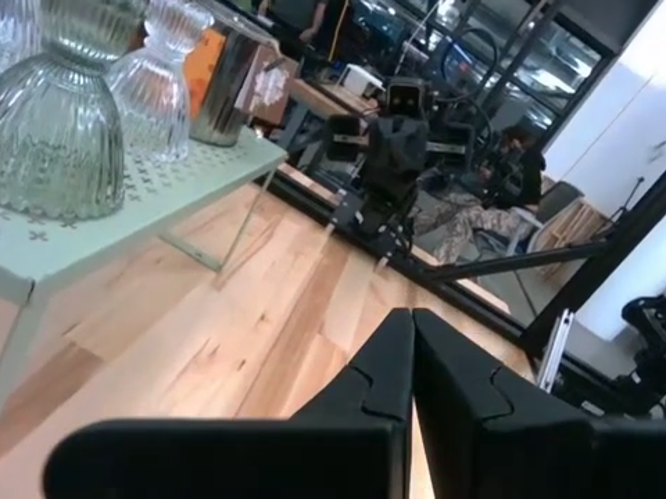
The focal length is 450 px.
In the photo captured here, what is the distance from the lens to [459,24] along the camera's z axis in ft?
9.708

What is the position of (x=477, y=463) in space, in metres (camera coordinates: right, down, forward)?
(0.019, 0.029, 0.058)

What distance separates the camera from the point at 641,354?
31.76 inches

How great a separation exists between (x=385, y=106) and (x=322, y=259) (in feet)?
0.832

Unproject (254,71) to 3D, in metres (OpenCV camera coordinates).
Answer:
(-0.060, -0.138, 0.354)

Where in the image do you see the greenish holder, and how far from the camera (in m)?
(33, 114), 0.193 m

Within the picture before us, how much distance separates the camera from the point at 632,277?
3.308 m

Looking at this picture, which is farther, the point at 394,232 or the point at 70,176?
the point at 394,232

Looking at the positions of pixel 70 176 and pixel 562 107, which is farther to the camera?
pixel 562 107

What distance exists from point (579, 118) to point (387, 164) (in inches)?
135.13

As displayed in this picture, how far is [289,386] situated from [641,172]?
3863 mm

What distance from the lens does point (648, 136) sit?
3.231 metres

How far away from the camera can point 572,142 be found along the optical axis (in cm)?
339.9

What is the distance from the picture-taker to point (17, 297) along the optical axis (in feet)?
0.563

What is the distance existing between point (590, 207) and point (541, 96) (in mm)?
981

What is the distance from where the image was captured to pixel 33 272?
17.3 cm

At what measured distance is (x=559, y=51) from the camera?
10.769 ft

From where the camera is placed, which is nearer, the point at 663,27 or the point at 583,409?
the point at 583,409
